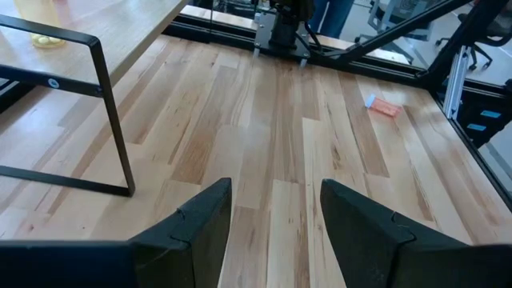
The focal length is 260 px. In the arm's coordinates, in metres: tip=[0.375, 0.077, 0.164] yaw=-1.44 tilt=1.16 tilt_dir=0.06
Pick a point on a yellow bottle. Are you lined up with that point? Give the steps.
Yellow bottle: at (34, 13)
Where the gripper would land if lowered straight down: below the picture
Offset right in the picture: about -0.186 m
Offset up in the picture: about 0.149 m
Picture right, in the arm's axes = (cos(yaw), sin(yaw)) = (cos(-1.44), sin(-1.44)) = (0.130, -0.991)
Picture up, in the arm's axes = (-sin(yaw), cos(yaw)) = (0.991, 0.130)
Move = offset right * picture right + offset up * picture up = -0.186 * (0.130, -0.991) + 0.149 * (0.991, 0.130) = (0.123, 0.204) m
New position = tip + move = (0.375, 0.077) + (0.123, 0.204) = (0.498, 0.281) m
Length of the move = sqrt(0.123^2 + 0.204^2) = 0.238 m
Lined up (within 0.02 m)? 0.238 >= 0.02, so no
